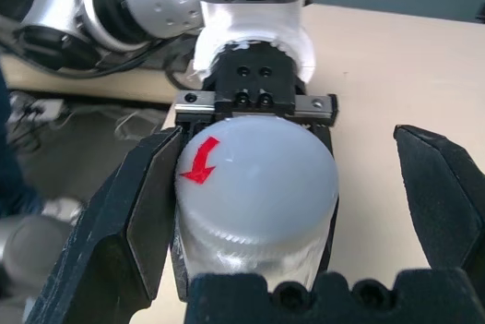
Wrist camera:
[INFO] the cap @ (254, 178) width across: 4.9 cm
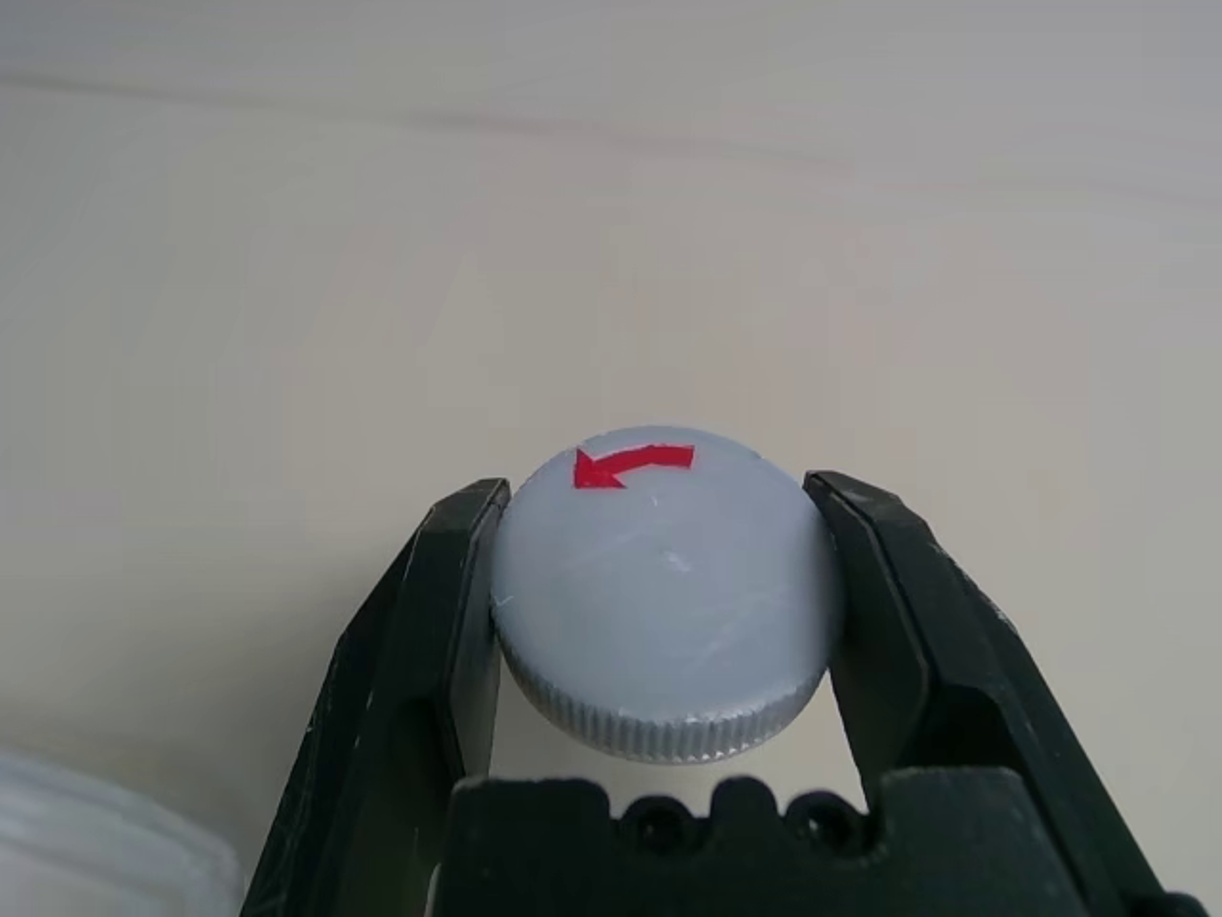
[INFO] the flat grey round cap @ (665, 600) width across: 4.7 cm
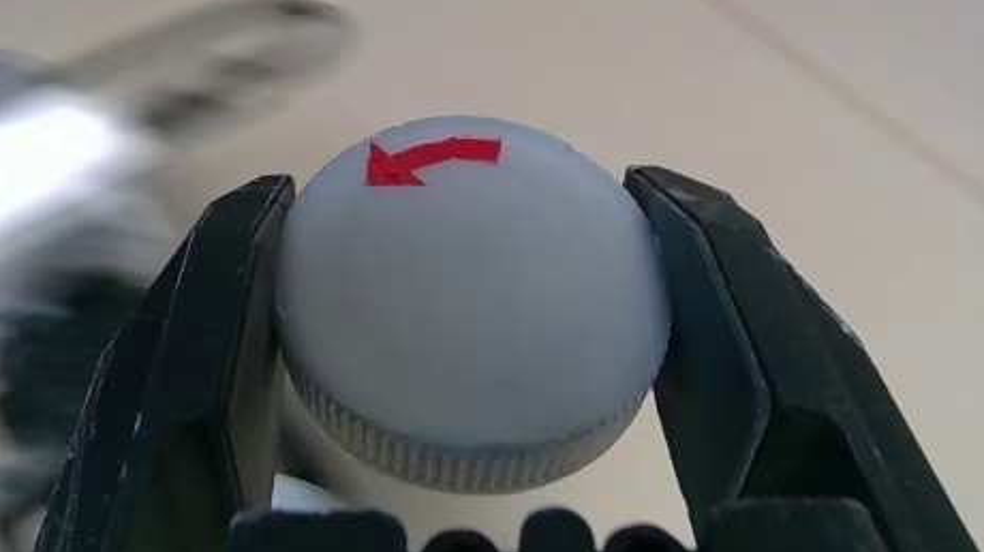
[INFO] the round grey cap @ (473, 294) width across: 4.8 cm
